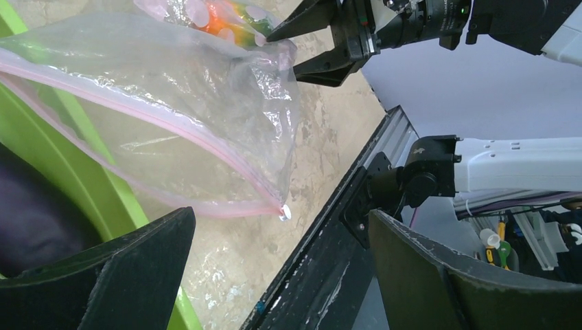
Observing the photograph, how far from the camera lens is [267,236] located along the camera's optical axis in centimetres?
34.6

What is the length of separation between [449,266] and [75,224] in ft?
0.707

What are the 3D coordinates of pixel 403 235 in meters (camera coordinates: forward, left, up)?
(0.104, -0.039, -0.024)

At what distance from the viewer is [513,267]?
85.6cm

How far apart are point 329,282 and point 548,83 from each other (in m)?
0.546

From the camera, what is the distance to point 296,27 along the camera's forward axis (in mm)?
328

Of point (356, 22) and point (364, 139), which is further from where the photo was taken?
point (364, 139)

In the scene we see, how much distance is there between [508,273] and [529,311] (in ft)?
0.100

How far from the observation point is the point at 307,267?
1.202ft

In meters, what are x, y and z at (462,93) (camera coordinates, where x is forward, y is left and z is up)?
(0.625, -0.357, 0.154)

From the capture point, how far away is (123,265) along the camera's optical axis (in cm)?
8.8

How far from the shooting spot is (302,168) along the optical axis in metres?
0.422

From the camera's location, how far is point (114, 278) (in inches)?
3.28

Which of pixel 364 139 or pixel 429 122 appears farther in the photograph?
pixel 429 122

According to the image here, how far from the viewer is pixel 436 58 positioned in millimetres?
614

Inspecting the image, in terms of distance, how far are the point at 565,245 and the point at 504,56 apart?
0.975m

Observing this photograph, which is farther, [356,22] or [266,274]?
[266,274]
